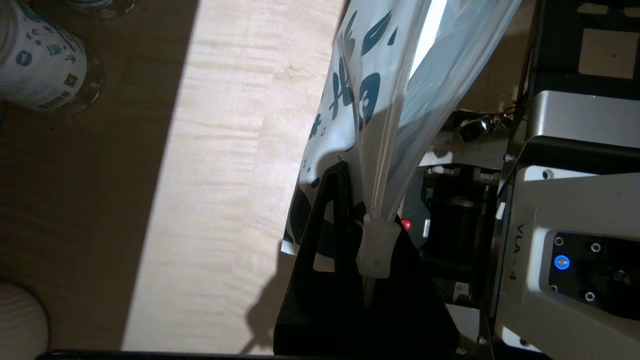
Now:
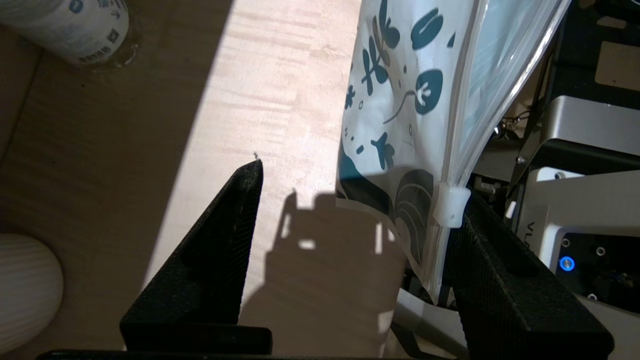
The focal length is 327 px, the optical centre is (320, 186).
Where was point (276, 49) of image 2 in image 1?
[239, 75]
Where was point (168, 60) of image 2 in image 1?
[133, 95]
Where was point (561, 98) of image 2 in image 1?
[543, 93]
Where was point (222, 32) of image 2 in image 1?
[184, 62]
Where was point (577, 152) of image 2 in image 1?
[564, 148]
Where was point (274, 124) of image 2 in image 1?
[243, 152]
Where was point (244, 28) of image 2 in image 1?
[205, 56]
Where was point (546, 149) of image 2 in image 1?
[533, 146]
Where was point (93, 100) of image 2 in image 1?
[62, 143]
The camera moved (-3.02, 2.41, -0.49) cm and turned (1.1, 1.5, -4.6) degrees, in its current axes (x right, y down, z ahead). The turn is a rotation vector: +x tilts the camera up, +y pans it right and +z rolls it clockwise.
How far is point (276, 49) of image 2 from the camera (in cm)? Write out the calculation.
In image 1: (239, 75)
Lens distortion: small
With the camera's turn undone = (239, 75) rotated by (-1.1, -1.5, 4.6) degrees = (239, 75)
Shift in x = 239 - 276 = -37 px
Pixels from centre = 239 - 320 = -81 px
Depth = (focal length * move right - pixels from centre * move ahead) / shift = (327 * (-3.02) - (-81) * (-0.49)) / (-37) = (-987.54 - 39.69) / (-37) = -1027.23 / (-37) = 27.8 cm
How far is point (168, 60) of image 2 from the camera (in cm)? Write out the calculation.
In image 1: (133, 95)
Lens distortion: small
With the camera's turn undone = (133, 95) rotated by (-1.1, -1.5, 4.6) degrees = (130, 85)
Shift in x = 130 - 168 = -38 px
Pixels from centre = 130 - 320 = -190 px
Depth = (focal length * move right - pixels from centre * move ahead) / shift = (327 * (-3.02) - (-190) * (-0.49)) / (-38) = (-987.54 - 93.1) / (-38) = -1080.64 / (-38) = 28.4 cm
